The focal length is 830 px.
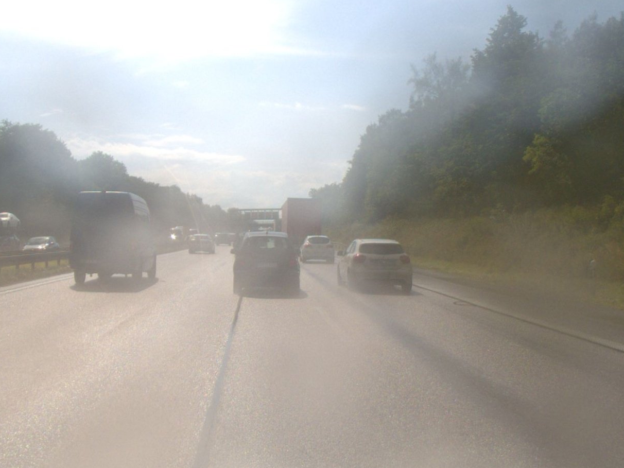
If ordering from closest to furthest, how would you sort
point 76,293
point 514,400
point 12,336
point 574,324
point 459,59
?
point 514,400
point 12,336
point 574,324
point 76,293
point 459,59

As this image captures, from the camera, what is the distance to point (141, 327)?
13.8 meters

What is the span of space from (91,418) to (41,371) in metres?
2.34

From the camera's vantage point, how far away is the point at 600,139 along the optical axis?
41.4 meters

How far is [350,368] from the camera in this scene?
961cm

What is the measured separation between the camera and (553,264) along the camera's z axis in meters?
32.8

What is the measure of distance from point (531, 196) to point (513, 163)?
16.5ft

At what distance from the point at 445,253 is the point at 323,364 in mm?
41193

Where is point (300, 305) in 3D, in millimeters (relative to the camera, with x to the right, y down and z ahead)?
(-244, 1477, 18106)

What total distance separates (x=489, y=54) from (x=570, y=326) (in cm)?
4680

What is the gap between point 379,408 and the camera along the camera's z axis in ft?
24.6

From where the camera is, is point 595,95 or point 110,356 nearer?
point 110,356

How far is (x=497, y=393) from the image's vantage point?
834cm

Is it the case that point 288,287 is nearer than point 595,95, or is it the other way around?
point 288,287

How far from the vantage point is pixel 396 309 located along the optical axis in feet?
58.2

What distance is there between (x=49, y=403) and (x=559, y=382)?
5.25 metres

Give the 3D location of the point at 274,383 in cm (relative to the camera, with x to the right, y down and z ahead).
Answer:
(-39, 147, 857)

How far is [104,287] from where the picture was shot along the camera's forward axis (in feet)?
76.4

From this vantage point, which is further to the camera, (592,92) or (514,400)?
(592,92)

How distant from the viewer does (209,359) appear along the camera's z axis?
1024 cm

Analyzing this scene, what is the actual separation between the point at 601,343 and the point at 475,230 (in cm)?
3706

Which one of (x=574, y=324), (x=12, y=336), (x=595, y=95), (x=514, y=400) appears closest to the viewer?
(x=514, y=400)

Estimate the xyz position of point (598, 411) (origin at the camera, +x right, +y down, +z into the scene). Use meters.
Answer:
(2.55, 1.50, 7.53)
